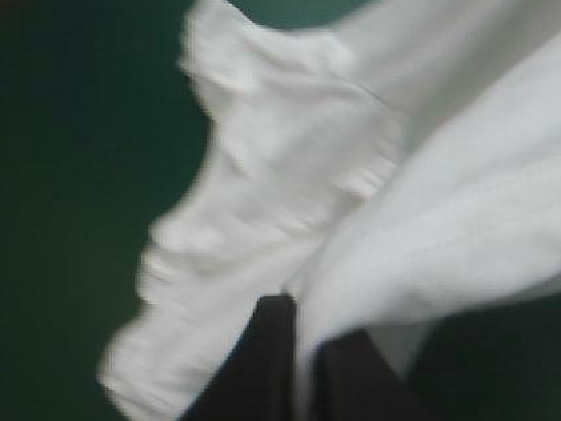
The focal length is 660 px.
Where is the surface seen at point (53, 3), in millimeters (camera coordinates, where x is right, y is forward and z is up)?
(-209, 610, 192)

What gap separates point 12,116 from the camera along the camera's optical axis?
58.1cm

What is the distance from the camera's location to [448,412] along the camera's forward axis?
38.2 cm

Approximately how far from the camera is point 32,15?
614mm

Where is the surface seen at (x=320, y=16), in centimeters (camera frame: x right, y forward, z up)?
(3.1, 50.3, 15.1)

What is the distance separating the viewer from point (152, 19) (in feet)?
1.85

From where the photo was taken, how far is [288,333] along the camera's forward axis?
102mm

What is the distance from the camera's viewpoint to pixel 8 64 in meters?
0.60

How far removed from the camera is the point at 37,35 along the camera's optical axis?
0.60 meters

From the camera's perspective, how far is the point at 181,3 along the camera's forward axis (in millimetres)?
556

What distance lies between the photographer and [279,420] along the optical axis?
0.08m

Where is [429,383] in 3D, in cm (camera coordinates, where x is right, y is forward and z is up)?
(8.7, 39.0, -10.0)
